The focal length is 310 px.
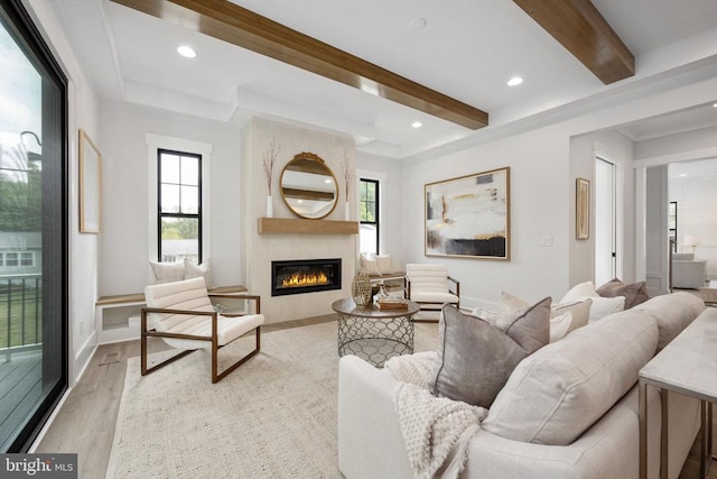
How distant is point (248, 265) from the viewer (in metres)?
4.16

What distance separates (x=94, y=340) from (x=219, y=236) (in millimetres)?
1712

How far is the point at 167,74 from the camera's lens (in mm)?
3373

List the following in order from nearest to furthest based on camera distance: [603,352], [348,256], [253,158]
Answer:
[603,352] < [253,158] < [348,256]

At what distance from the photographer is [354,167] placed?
4953 mm

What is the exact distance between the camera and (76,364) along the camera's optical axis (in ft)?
8.28

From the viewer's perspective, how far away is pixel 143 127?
12.5 ft

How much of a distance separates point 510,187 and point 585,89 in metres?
1.39

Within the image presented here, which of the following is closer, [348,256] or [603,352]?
[603,352]

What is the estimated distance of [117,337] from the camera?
3412mm

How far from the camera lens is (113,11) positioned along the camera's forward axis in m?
2.40

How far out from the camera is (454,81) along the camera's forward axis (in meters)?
3.47

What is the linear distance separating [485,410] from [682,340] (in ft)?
3.17

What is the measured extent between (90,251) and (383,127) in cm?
404

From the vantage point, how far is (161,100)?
12.2 feet

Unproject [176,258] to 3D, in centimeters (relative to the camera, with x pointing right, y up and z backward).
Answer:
(-235, -25, -405)

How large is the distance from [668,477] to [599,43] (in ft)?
9.57

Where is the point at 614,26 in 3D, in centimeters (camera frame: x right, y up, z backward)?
(209, 174, -256)

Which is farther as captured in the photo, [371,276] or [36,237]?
[371,276]

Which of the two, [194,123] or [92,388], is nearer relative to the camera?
[92,388]

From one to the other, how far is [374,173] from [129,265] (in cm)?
406

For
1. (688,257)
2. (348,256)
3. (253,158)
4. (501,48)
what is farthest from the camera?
(688,257)

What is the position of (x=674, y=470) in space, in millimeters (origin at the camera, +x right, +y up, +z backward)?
(1391, -1014, -1377)
